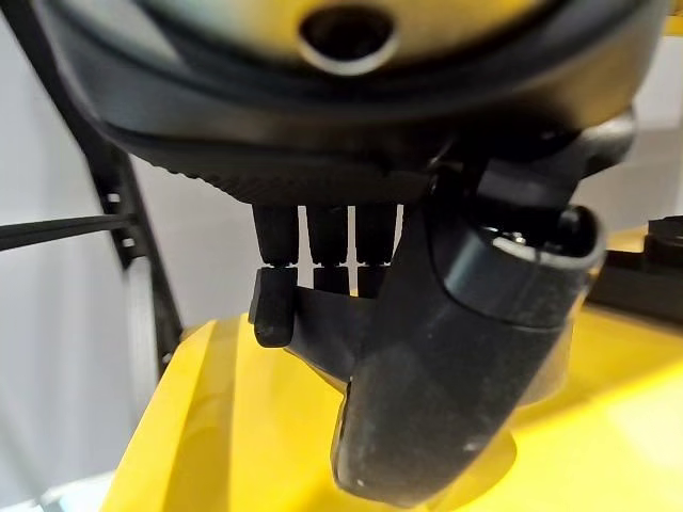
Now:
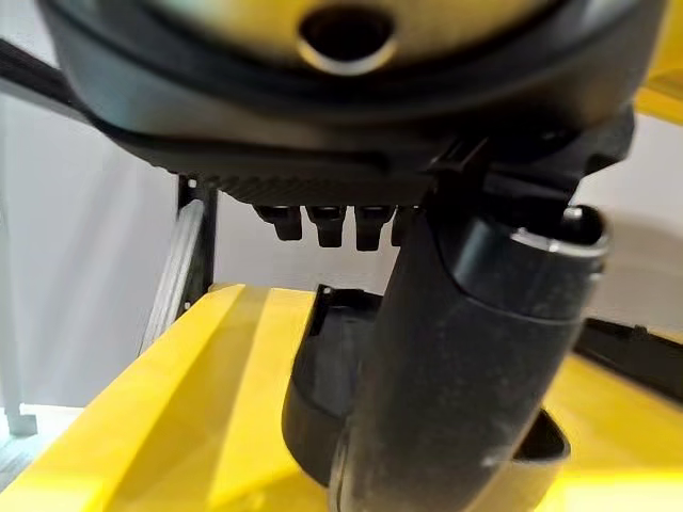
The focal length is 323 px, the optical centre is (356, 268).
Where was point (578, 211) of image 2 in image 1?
on the gripper
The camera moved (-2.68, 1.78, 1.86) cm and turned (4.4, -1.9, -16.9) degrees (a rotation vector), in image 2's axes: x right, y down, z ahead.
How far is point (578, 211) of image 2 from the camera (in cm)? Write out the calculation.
Match in image 1: it moves with the camera, so can't triangulate
Depth by eye ≈ 6.0 cm
